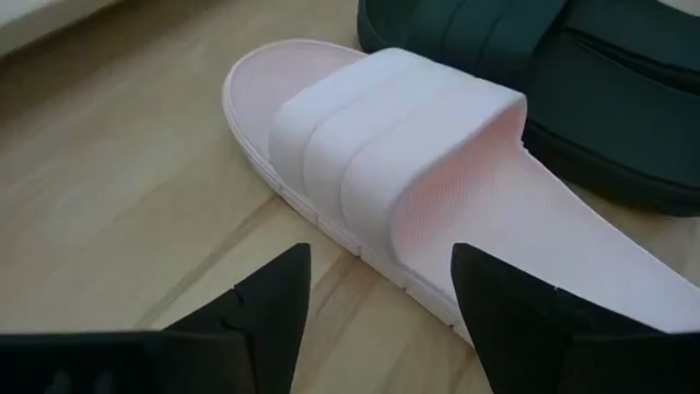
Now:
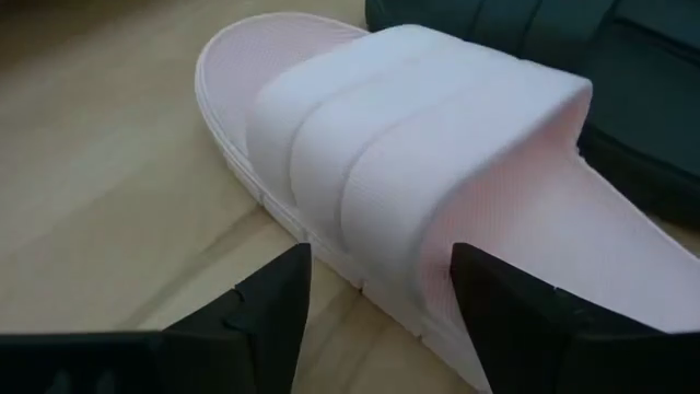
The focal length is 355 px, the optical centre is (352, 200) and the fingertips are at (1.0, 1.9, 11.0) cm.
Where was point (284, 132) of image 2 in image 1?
[298, 143]
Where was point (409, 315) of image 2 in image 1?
[395, 272]
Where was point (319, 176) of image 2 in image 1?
[325, 174]
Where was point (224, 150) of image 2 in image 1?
[250, 155]
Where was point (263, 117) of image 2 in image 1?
[281, 131]
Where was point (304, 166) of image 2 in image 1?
[313, 168]
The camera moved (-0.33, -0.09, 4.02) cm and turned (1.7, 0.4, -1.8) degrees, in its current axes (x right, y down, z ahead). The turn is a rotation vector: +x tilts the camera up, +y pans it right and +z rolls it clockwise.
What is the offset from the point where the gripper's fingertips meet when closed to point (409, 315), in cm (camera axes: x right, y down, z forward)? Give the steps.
Match in image 1: (395, 272)
Lens distortion: small
Without the rotation = (395, 272) rotated by (-1.7, -0.4, 1.8) degrees = (390, 284)
Disparity in y = 284 - 315 = -31 px
Pixels from centre = 284 - 200 = 84 px
Depth = (focal length · move down - pixels from centre · move ahead) / disparity = (355 · (-0.09) - 84 · 4.02) / (-31) = (-31.95 - 337.68) / (-31) = -369.63 / (-31) = 11.9 cm
Right of the camera = (x - centre x) · depth / focal length = (409 - 352) · 11.9 / 355 = 1.9 cm
Down from the camera = (y - centre y) · depth / focal length = (315 - 200) · 11.9 / 355 = 3.9 cm
From the fingertips = (right, down, depth) - fingertips = (1.9, 3.9, 11.9) - (1.0, 1.9, 11.0) = (0.9, 2.0, 0.9) cm
Between the fingers? no
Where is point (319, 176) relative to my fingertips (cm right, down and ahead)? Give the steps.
Match in image 1: (325, 174)
Lens distortion: small
Without the rotation = (325, 174) rotated by (-1.7, -0.4, 1.8) degrees = (323, 184)
Disparity in y = 184 - 176 = 8 px, too small to triangulate
Estimated depth ≈ 10.0 cm
Right of the camera = (x - centre x) · depth / focal length = (319 - 352) · 10.0 / 355 = -0.9 cm
Down from the camera = (y - centre y) · depth / focal length = (176 - 200) · 10.0 / 355 = -0.7 cm
From the fingertips = (right, down, depth) - fingertips = (-0.9, -0.7, 10.0) - (1.0, 1.9, 11.0) = (-1.9, -2.6, -1.0) cm
Between the fingers? no
